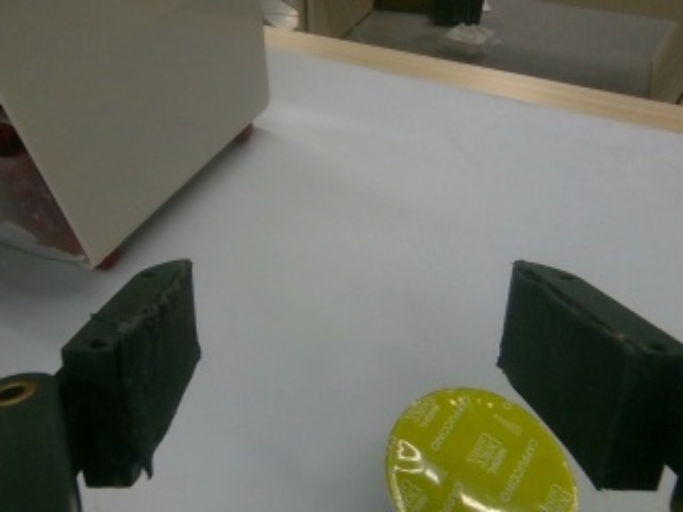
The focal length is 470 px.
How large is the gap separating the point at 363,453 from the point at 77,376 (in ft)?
0.429

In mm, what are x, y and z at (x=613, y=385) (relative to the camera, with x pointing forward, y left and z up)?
(72, -40, -19)

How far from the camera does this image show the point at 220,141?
0.849 feet

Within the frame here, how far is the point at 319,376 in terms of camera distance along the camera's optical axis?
0.192 metres

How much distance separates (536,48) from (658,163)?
1.882 metres

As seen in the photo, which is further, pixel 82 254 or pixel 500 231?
pixel 500 231

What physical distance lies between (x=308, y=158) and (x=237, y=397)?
15.9cm

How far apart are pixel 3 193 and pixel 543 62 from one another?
6.607 feet

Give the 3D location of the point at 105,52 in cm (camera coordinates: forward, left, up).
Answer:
(16.9, 9.0, 7.8)

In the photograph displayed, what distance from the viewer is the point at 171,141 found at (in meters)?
0.220

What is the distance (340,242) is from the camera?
0.795 ft

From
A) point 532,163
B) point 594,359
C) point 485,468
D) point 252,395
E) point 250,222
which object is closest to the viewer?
point 594,359

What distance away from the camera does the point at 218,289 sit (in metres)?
0.219

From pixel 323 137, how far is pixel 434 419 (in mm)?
209

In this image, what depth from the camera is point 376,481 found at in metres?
0.166

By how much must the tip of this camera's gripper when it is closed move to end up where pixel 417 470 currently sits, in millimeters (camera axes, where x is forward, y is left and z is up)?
(20, -21, -54)

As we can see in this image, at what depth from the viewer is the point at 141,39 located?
0.601 ft

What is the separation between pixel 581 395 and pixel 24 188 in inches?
7.60

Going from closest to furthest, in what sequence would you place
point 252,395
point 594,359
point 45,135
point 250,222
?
point 594,359, point 45,135, point 252,395, point 250,222

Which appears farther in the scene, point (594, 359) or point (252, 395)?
point (252, 395)

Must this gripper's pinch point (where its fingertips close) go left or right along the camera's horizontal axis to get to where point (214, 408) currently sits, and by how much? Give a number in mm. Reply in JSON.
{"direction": "left", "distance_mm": 51}

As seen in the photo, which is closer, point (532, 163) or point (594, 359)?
point (594, 359)

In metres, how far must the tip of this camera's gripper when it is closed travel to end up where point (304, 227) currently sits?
0.139

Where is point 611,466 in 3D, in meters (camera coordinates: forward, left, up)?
(0.073, -0.041, -0.032)

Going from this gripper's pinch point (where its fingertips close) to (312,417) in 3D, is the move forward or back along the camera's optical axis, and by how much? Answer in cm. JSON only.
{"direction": "forward", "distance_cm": 6.7}

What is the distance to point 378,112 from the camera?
0.326 m

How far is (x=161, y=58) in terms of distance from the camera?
0.196 metres
